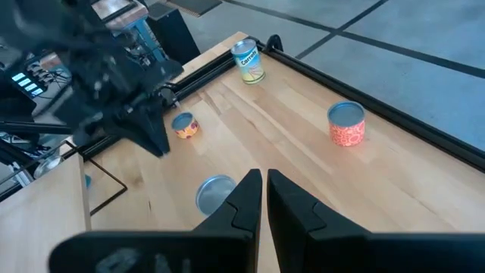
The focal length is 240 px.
To put the orange can at (184,123) at the small can at (245,52), which way in the frame must it move? Answer with up or down. Answer: up
Do you think the orange can at (184,123) is narrow enough for the gripper fingers if they open to 9 centimetres? Write 1 for yes and 0 for no. Answer: 1
width of the small can at (245,52) more than 10 centimetres? Write 1 for yes and 0 for no. Answer: 0
